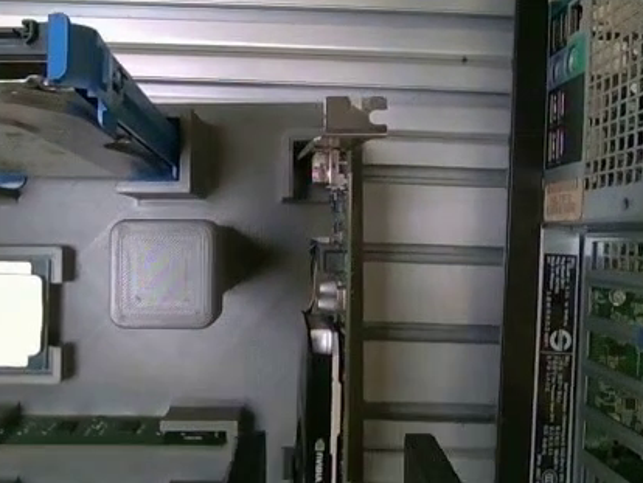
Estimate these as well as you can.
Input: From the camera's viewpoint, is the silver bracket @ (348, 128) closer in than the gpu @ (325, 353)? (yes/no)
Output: Yes.
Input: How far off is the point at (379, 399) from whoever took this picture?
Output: The depth is 31.2 centimeters.
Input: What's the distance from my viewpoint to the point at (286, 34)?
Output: Roughly 30.9 centimeters from the viewpoint.
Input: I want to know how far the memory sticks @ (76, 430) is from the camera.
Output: Roughly 28.2 centimeters.
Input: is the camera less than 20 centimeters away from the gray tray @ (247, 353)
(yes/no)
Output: No.
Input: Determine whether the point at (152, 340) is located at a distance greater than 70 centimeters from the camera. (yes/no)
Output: No.
